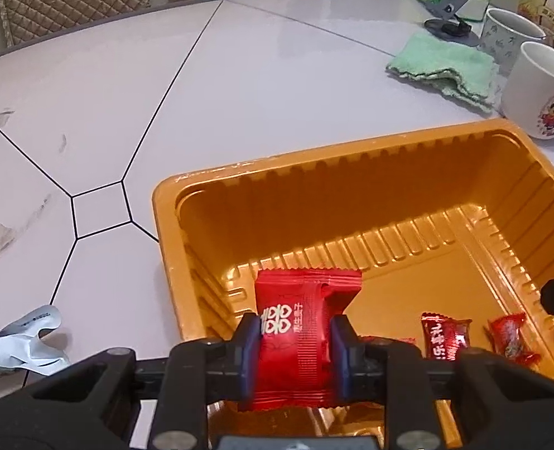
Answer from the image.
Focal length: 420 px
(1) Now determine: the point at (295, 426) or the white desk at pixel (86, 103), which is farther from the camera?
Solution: The white desk at pixel (86, 103).
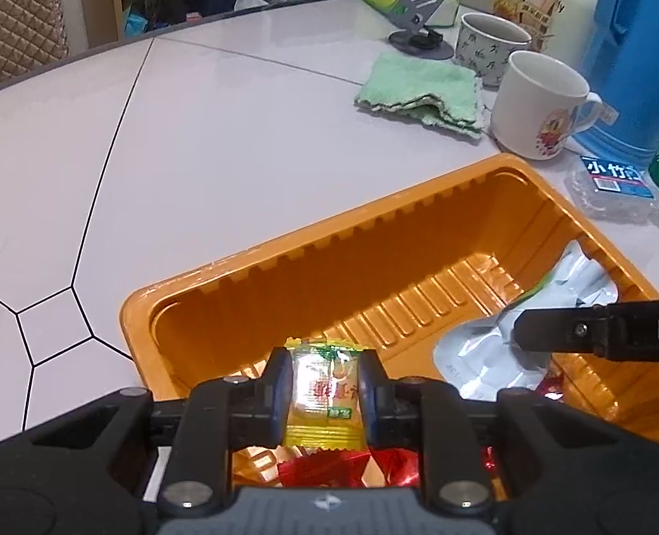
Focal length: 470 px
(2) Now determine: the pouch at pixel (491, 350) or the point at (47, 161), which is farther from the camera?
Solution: The point at (47, 161).
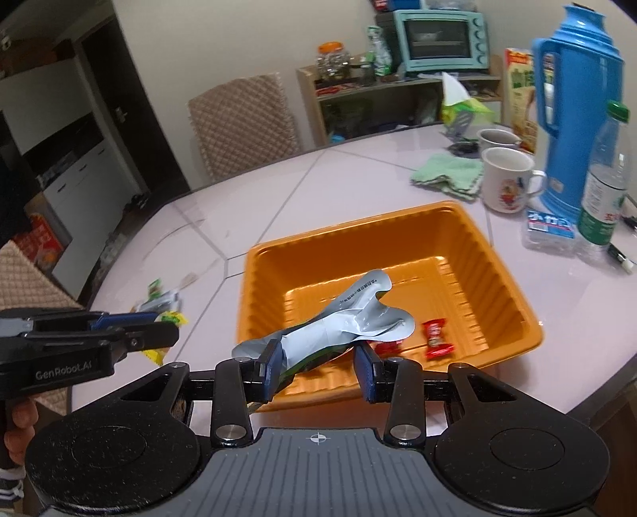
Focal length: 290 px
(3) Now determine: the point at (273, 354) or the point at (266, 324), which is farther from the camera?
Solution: The point at (266, 324).
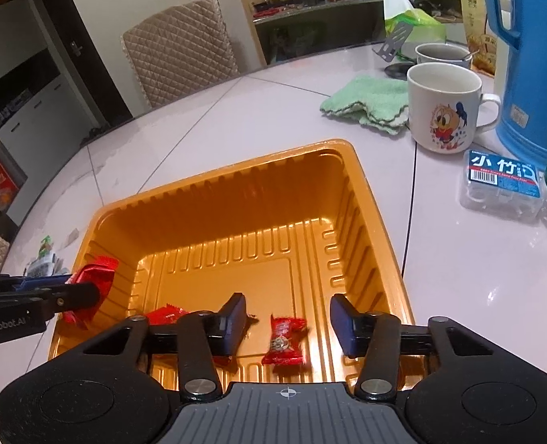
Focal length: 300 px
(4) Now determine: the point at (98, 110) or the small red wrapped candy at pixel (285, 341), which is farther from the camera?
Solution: The point at (98, 110).
